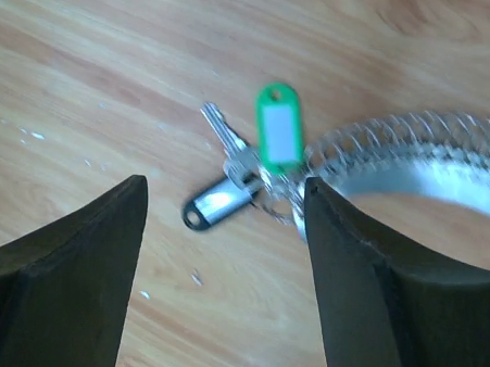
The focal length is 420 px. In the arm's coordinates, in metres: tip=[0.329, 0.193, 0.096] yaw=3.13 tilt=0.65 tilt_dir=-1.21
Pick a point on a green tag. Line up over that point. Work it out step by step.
Green tag: pixel (278, 126)
Spot straight below the gripper: (269, 132)
Offset right in the image ≈ 0.005 m
Offset up in the image ≈ 0.003 m
Image right, in the arm's axes = (cos(yaw), sin(yaw)) = (cos(3.13), sin(3.13)) = (-1.000, 0.012)
Image up, in the arm's axes = (-sin(yaw), cos(yaw)) = (-0.012, -1.000)
Move = offset right × image right + offset up × image up = 0.005 × (-1.000, 0.012) + 0.003 × (-0.012, -1.000) = (-0.005, -0.003) m
Target = tip + move = (0.329, 0.193) + (-0.005, -0.003) = (0.324, 0.190) m
Length of the move = √((-0.005)² + (-0.003)²) = 0.006 m
Already lined up (within 0.02 m)? 0.006 < 0.02, so yes
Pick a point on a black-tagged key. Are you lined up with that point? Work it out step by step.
Black-tagged key: pixel (213, 205)
Spot straight below the gripper: (269, 132)
Offset right in the image ≈ -0.030 m
Offset up in the image ≈ -0.045 m
Image right, in the arm's axes = (cos(yaw), sin(yaw)) = (cos(3.13), sin(3.13)) = (-1.000, 0.012)
Image up, in the arm's axes = (-sin(yaw), cos(yaw)) = (-0.012, -1.000)
Move = offset right × image right + offset up × image up = -0.030 × (-1.000, 0.012) + (-0.045) × (-0.012, -1.000) = (0.031, 0.045) m
Target = tip + move = (0.329, 0.193) + (0.031, 0.045) = (0.360, 0.238) m
Length of the move = √(0.031² + 0.045²) = 0.055 m
Lined up (within 0.02 m)? 0.055 ≥ 0.02, so no
